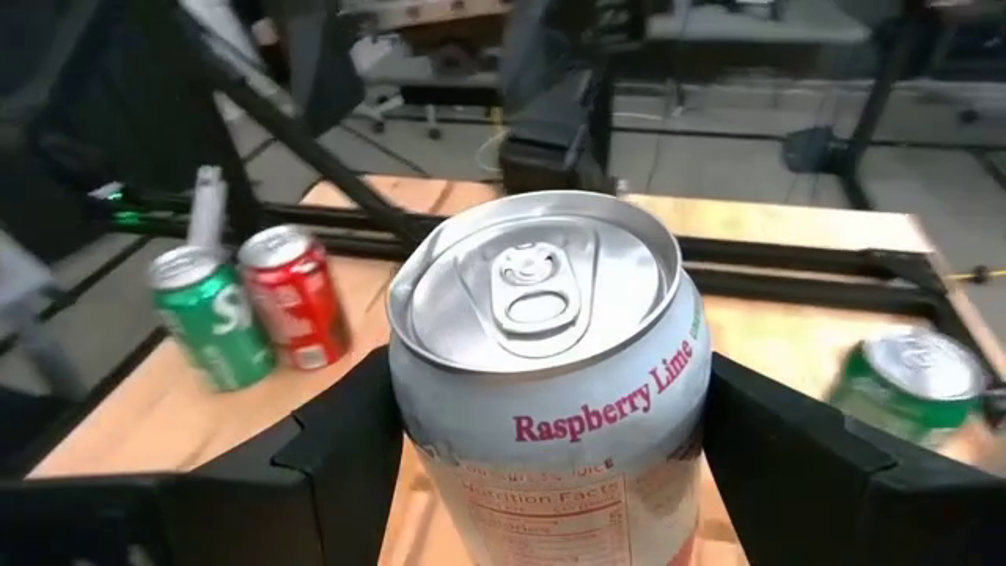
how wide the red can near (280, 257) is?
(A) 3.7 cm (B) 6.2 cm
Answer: (B) 6.2 cm
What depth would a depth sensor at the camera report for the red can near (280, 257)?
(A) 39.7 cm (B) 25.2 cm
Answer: (A) 39.7 cm
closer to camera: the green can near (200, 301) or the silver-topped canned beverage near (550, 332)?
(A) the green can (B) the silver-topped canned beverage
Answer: (B) the silver-topped canned beverage
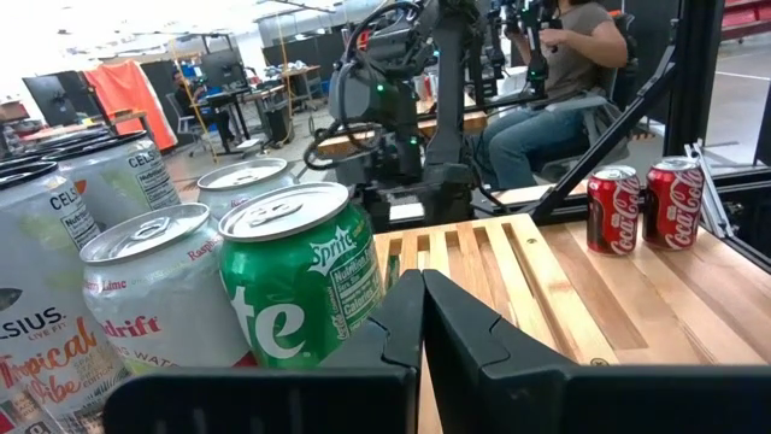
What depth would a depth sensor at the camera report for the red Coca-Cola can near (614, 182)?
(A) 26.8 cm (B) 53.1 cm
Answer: (B) 53.1 cm
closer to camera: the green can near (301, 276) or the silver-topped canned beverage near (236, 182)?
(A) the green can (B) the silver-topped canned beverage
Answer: (A) the green can
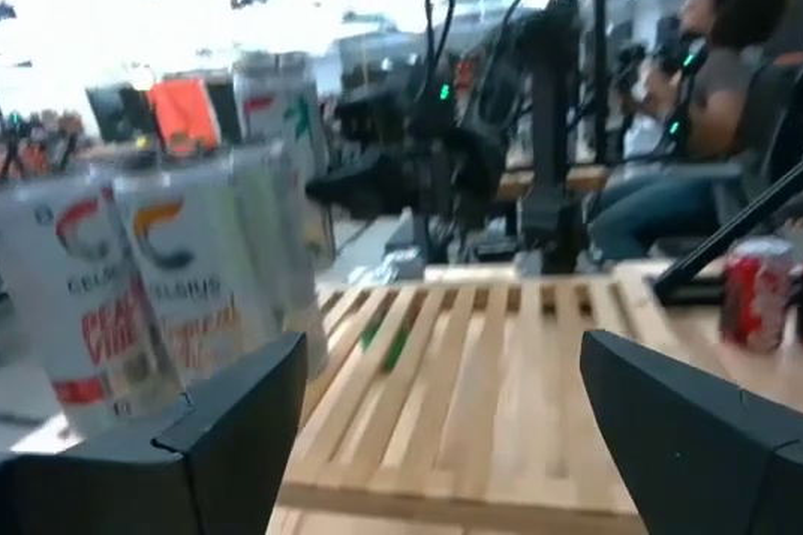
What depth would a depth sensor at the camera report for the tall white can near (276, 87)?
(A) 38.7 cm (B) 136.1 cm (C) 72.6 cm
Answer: (A) 38.7 cm
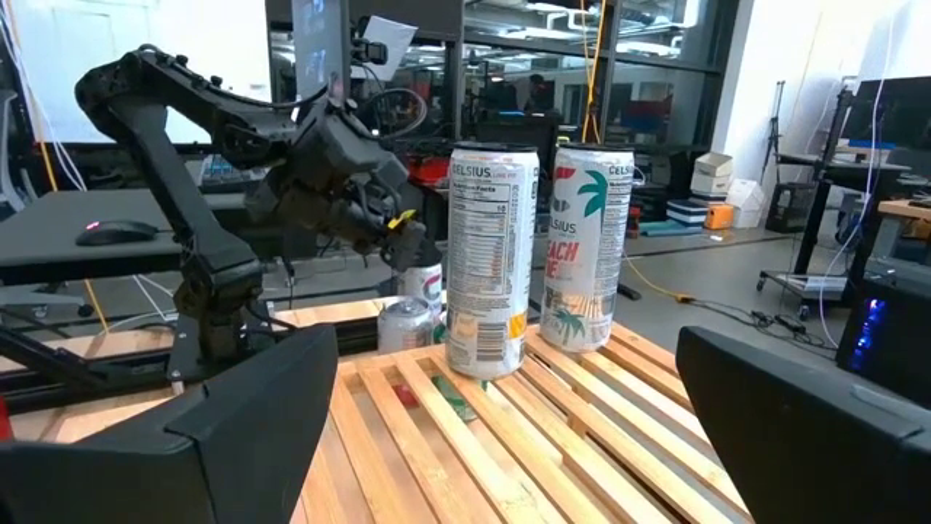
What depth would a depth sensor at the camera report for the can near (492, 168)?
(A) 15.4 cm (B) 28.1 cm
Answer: (B) 28.1 cm
